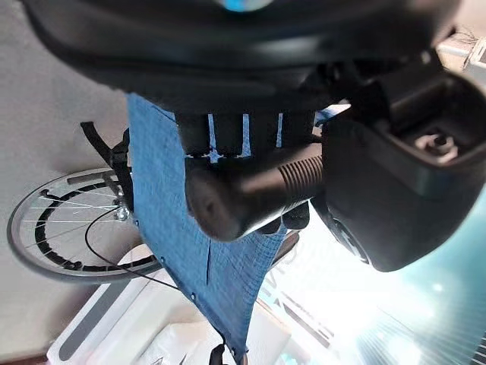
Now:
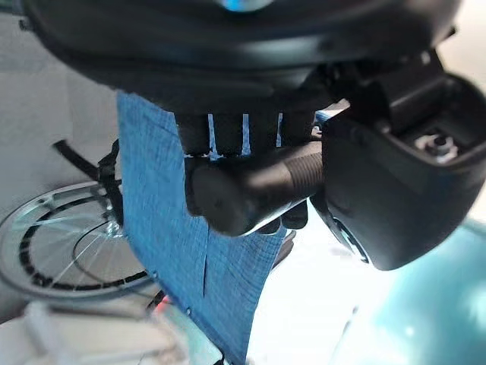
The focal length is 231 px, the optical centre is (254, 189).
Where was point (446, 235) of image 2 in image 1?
on the gripper
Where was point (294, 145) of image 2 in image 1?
on the gripper
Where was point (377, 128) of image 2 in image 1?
on the gripper
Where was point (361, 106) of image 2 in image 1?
on the gripper
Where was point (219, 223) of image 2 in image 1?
on the gripper
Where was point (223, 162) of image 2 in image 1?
on the gripper
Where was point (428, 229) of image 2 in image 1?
on the gripper
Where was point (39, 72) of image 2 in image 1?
hidden
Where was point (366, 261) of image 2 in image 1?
on the gripper
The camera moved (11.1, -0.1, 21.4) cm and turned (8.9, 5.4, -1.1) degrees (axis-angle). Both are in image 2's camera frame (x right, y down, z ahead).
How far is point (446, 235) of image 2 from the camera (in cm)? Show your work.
Match in image 1: it moves with the camera, so can't triangulate
Estimated depth ≈ 6.2 cm
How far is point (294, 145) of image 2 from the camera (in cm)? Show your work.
Match in image 1: it moves with the camera, so can't triangulate
Estimated depth ≈ 11.8 cm
